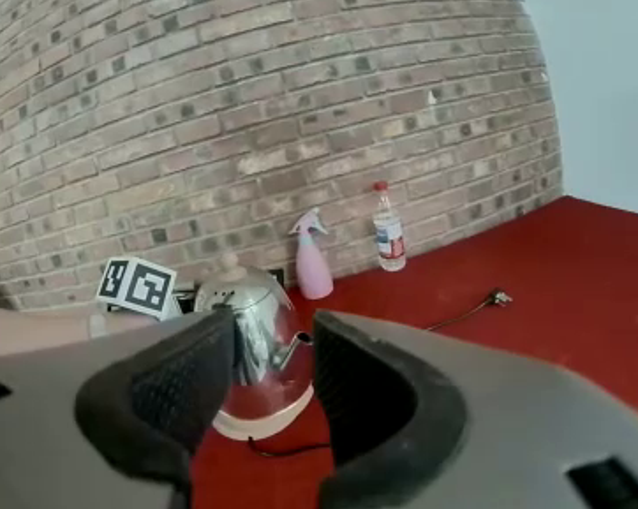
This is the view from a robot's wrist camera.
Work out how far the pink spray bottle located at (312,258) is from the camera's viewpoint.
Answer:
Approximately 63.6 cm.
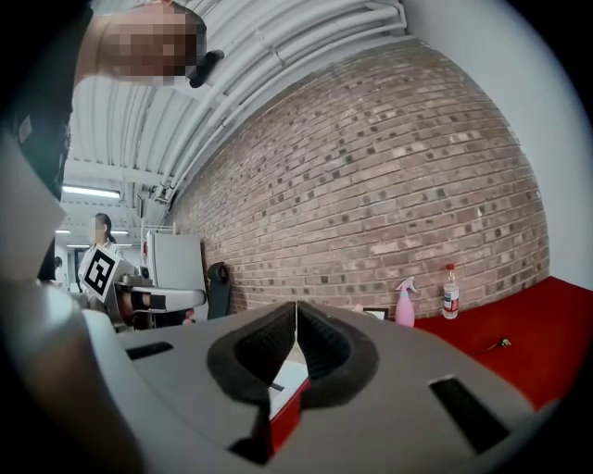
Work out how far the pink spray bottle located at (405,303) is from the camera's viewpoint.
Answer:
Approximately 44.6 cm.
